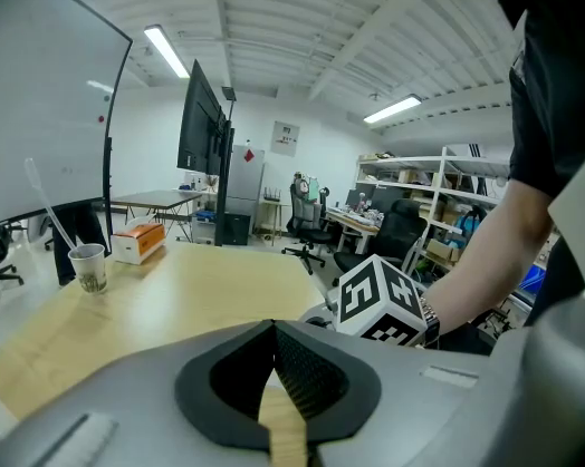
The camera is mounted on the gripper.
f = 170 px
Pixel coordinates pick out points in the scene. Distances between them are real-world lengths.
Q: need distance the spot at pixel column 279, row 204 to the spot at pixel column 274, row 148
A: 1.06 meters
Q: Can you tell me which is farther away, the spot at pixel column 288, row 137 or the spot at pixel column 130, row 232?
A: the spot at pixel column 288, row 137
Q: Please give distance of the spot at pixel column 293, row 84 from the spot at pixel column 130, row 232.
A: 3.51 meters
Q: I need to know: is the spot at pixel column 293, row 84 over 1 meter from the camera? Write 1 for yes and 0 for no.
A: 1
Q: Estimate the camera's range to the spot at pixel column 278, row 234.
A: 3.22 meters
